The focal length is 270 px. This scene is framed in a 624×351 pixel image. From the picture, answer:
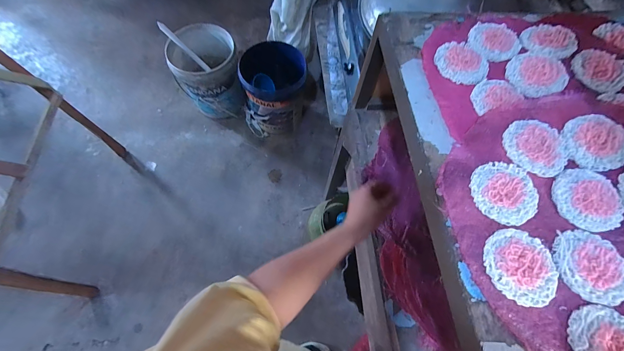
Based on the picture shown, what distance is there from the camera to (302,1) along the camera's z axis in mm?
1201

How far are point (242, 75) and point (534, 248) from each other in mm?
1202

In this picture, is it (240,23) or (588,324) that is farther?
(240,23)

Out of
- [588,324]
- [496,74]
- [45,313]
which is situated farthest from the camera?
[45,313]

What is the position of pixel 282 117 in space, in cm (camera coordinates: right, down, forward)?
(-14.4, -28.6, 133.1)

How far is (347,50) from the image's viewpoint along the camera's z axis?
3.423 ft

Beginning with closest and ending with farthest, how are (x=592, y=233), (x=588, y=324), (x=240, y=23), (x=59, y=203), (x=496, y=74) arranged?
1. (x=588, y=324)
2. (x=592, y=233)
3. (x=496, y=74)
4. (x=59, y=203)
5. (x=240, y=23)

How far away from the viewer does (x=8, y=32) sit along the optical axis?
1575 mm

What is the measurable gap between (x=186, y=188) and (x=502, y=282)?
4.465ft

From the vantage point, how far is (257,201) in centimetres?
133.7

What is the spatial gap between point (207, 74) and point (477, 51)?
3.612 feet

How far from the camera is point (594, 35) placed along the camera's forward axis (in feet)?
1.481

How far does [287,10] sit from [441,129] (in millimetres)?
1130

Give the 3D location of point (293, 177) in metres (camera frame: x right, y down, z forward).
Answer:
(-0.099, 0.011, 1.400)

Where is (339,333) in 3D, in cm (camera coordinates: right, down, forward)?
(11.3, 65.8, 112.4)

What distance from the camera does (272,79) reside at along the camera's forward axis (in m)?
1.307

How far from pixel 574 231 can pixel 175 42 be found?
58.40 inches

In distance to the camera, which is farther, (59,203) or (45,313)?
(59,203)

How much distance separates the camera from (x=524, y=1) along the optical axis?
31.26 inches

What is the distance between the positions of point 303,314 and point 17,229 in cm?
121.2

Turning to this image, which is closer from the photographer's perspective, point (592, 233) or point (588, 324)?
point (588, 324)

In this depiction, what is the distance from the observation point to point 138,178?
134.1cm

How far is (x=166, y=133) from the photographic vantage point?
58.04 inches
